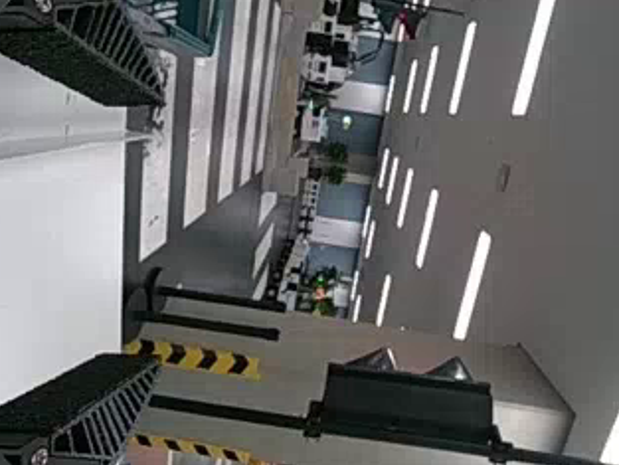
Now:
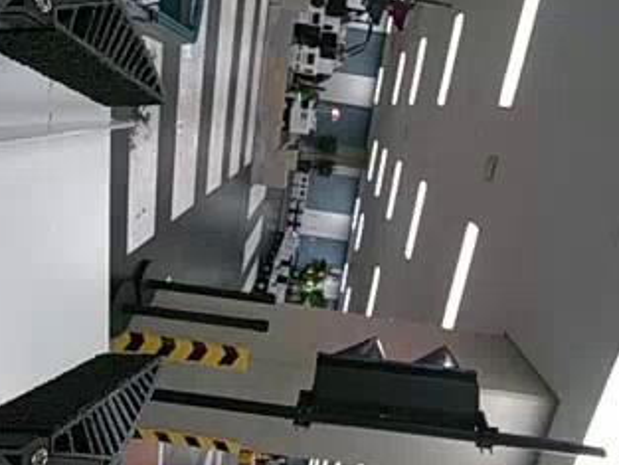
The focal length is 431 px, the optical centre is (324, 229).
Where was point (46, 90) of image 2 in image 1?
[64, 103]
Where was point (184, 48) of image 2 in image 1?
[198, 59]
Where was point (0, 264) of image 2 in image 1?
[14, 276]
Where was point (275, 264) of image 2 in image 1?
[285, 271]
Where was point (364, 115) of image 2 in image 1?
[376, 123]
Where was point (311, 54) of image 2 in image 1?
[323, 62]
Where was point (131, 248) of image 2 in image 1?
[143, 256]
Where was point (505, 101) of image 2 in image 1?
[518, 110]
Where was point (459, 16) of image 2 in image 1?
[472, 25]
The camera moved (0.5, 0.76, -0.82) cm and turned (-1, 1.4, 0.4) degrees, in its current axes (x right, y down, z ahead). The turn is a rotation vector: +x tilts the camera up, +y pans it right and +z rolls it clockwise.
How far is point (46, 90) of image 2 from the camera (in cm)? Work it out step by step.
In image 1: (64, 103)
Lens distortion: small
Corrected for the turn = (64, 103) rotated by (1, -1.4, -0.4) degrees = (47, 95)
Shift in y = 95 − 90 = 5 px, too small to triangulate
Depth by eye ≈ 47.5 cm
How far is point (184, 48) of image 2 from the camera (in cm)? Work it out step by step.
In image 1: (198, 59)
Lens distortion: small
Corrected for the turn = (198, 59) rotated by (1, -1.4, -0.4) degrees = (184, 50)
Shift in y = 50 − 48 = 2 px, too small to triangulate
Depth by eye ≈ 295.8 cm
